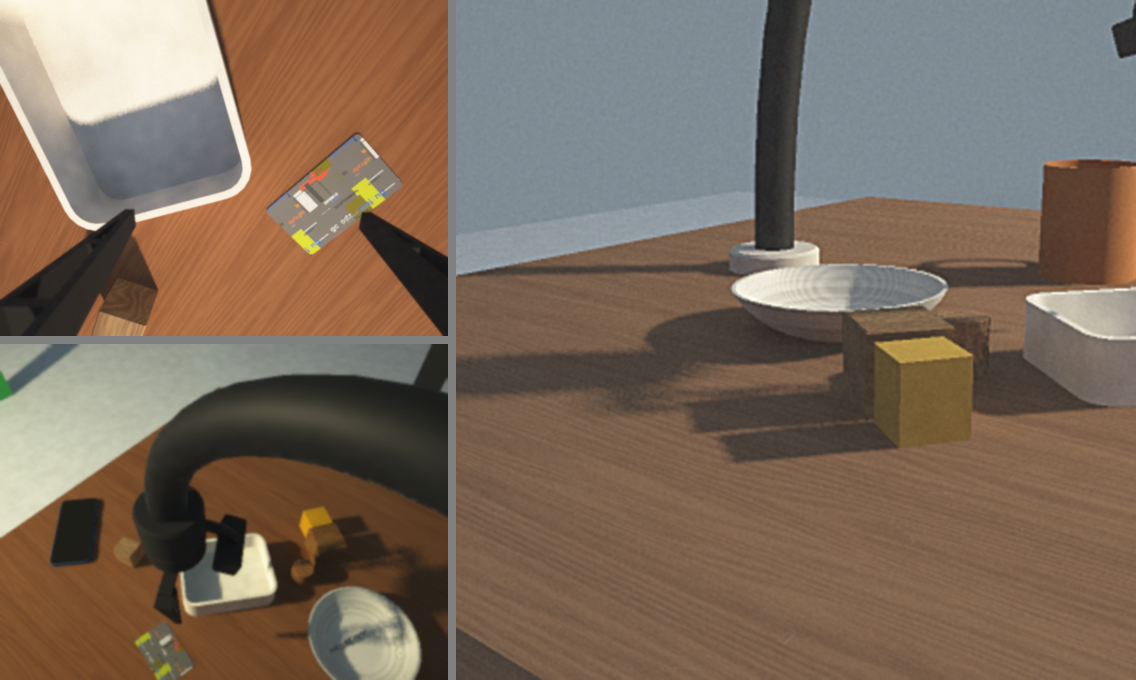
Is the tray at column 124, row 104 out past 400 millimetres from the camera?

No.

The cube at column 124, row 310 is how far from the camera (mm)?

About 211 millimetres.

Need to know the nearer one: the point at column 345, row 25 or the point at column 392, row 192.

The nearer one is the point at column 345, row 25.

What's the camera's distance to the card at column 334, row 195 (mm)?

About 207 millimetres.

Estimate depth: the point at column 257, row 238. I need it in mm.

I'd estimate 222 millimetres.

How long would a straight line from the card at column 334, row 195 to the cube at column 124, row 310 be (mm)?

approx 179 millimetres

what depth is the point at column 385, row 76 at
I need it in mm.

Depth: 182 millimetres.

